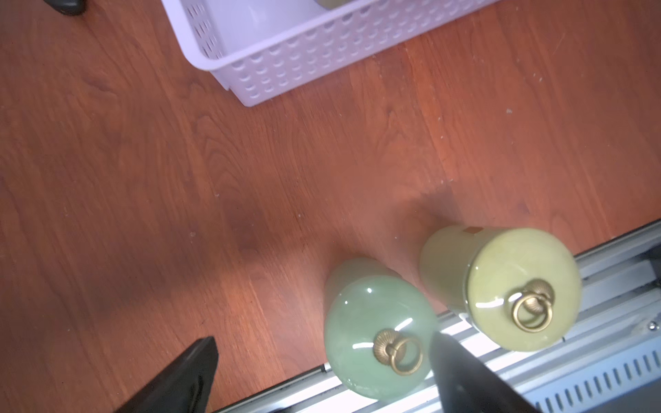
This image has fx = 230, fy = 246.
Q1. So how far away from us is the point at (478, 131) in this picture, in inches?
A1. 9.6 in

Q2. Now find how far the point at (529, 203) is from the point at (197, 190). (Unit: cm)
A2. 34.9 cm

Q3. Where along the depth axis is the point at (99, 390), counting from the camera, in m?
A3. 0.235 m

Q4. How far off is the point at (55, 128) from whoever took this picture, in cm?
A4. 23.6 cm

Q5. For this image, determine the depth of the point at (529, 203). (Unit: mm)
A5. 245 mm

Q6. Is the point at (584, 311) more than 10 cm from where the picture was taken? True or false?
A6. true

